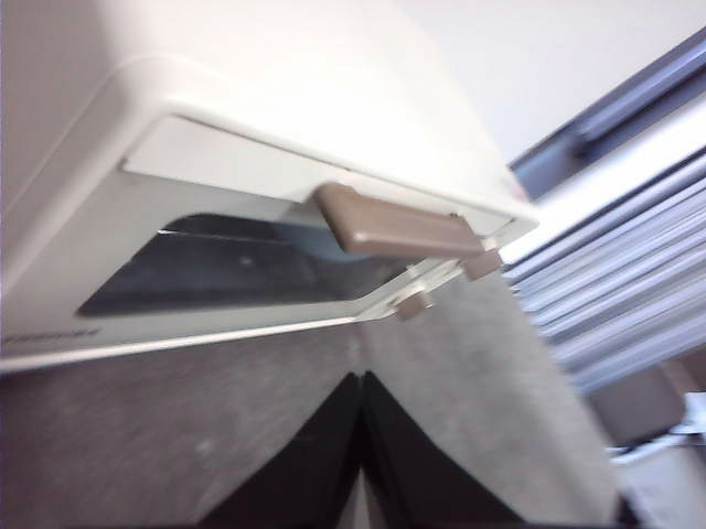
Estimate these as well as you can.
### For the tool to point directly at the beige bar handle, does it move up or down in the camera picture?
up

### What's the forward offset of the beige bar handle from the fingertips along the tool axis?
approximately 8.6 cm

### What's the horizontal offset of the beige bar handle from the tool tip in this view?
right by 0.4 cm

